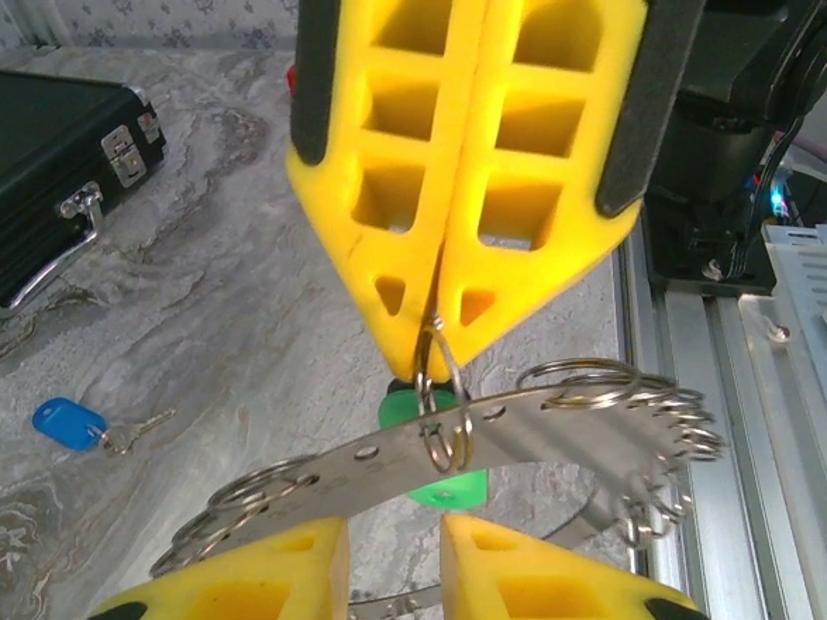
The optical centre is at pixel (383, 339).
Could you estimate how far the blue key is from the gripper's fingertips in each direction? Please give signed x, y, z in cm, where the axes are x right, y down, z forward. (-16.9, 1.2, 20.5)
